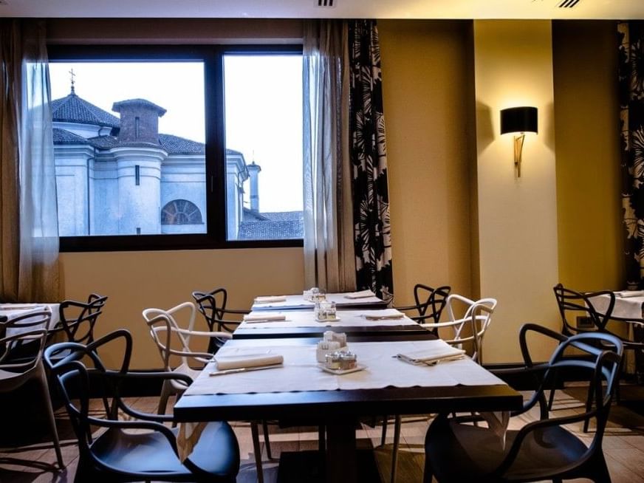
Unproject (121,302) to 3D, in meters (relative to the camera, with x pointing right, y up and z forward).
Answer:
(-1.59, -0.48, 3.95)

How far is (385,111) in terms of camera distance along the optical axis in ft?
13.5

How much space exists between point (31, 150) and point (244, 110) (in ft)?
5.43

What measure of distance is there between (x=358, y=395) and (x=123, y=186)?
11.3 feet

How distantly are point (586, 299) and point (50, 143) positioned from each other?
157 inches

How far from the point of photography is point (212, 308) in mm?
3273

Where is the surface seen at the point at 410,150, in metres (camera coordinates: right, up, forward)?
(0.73, 0.75, 4.12)

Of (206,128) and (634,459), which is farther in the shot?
(206,128)

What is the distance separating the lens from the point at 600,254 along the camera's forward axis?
13.8 feet

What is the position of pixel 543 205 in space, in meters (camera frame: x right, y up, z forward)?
(1.73, 0.28, 3.89)

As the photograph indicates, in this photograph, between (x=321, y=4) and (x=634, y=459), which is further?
(x=321, y=4)

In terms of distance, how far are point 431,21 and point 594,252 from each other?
2.35 metres

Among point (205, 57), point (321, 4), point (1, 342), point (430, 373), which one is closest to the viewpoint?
point (430, 373)

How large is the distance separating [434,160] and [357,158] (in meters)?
0.68

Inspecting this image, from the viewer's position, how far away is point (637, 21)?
402 centimetres

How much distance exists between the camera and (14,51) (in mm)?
3770

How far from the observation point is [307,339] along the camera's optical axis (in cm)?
195

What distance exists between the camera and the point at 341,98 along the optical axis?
3.93 metres

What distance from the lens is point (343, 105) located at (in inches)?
155

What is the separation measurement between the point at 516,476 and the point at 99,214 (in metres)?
3.67

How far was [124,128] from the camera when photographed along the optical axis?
4.12 m

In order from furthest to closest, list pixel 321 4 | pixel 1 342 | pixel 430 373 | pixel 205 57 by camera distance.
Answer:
pixel 205 57, pixel 321 4, pixel 1 342, pixel 430 373

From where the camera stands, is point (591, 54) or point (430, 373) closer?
point (430, 373)
